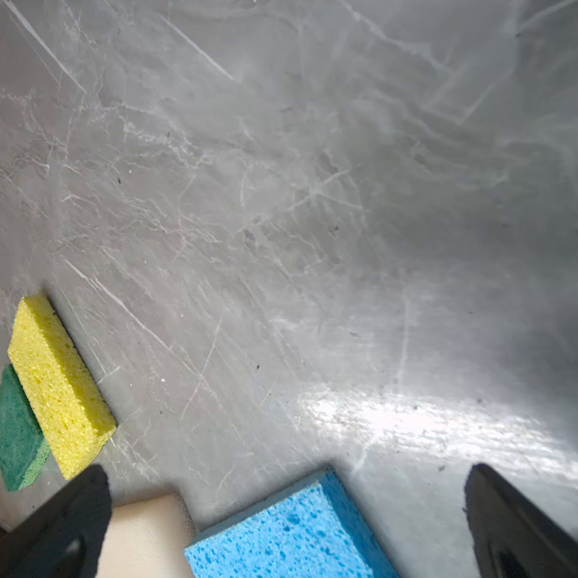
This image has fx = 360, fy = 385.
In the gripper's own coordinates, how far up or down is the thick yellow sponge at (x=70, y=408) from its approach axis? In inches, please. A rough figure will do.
4 inches down
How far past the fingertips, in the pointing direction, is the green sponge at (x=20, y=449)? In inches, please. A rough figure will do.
6 inches
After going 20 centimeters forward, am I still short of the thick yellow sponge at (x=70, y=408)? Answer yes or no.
no
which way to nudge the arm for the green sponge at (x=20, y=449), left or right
left
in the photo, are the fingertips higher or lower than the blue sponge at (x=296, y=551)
higher
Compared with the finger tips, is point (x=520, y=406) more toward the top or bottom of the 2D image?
top
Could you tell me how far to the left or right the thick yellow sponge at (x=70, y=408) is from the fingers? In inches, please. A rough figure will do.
6 inches left
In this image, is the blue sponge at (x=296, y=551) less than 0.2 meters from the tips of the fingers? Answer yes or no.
yes
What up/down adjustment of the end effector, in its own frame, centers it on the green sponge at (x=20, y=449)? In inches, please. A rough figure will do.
7 inches down
